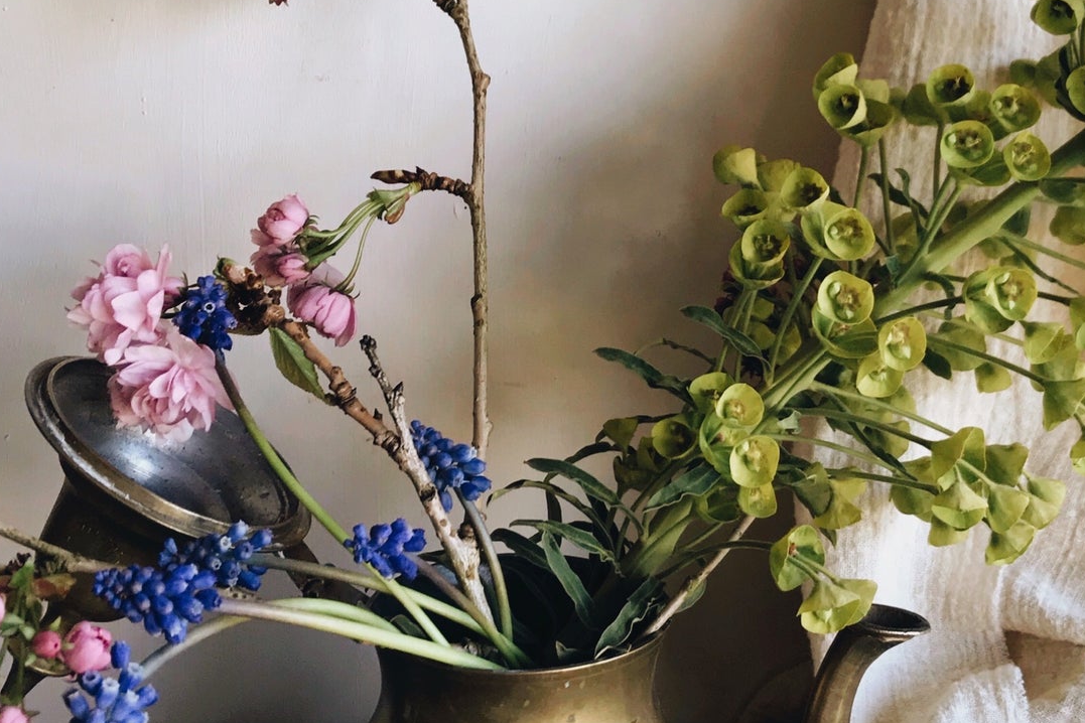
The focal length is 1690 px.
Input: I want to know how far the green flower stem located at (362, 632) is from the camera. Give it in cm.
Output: About 48.5 cm from the camera.
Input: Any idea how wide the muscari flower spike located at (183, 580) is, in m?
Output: I'd put it at 0.023 m.
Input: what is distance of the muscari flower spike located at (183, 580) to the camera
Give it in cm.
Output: It's 45.3 cm away.
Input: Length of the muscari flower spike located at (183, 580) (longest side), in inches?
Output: I make the muscari flower spike located at (183, 580) about 1.8 in.
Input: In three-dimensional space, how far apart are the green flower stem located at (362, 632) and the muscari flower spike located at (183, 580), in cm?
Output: Close to 5.7 cm.
